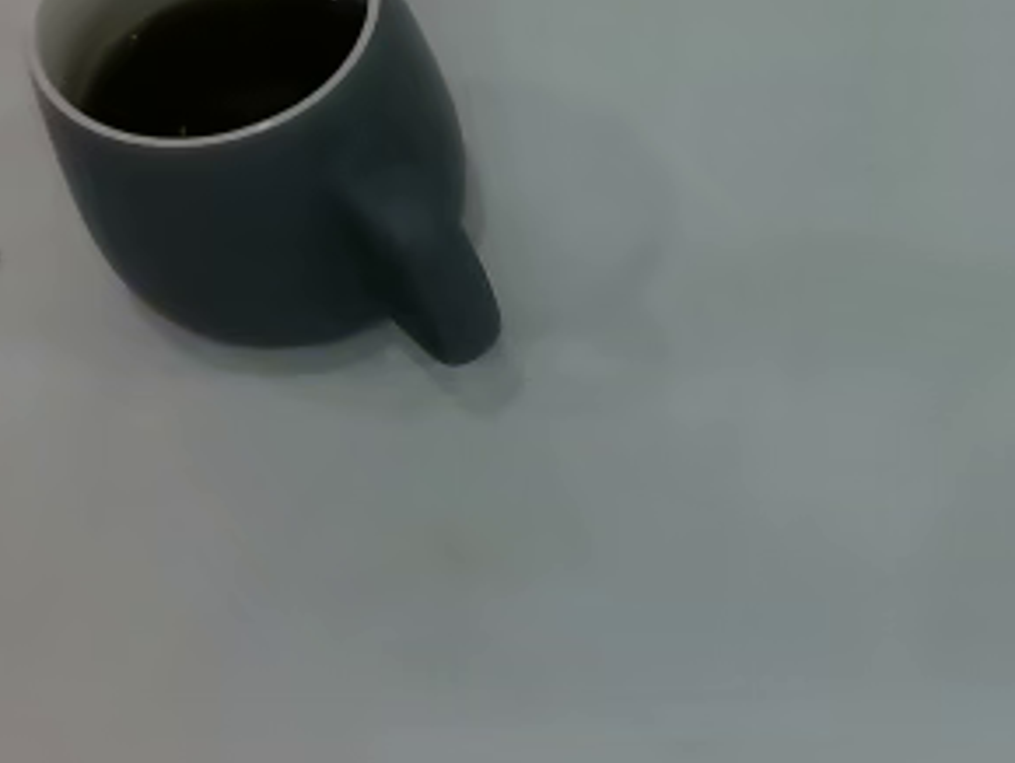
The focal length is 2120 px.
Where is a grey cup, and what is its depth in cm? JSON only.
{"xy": [253, 162], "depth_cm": 48.5}
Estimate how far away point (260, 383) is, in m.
0.541
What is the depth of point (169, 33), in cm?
53.8
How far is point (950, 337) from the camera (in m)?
0.551
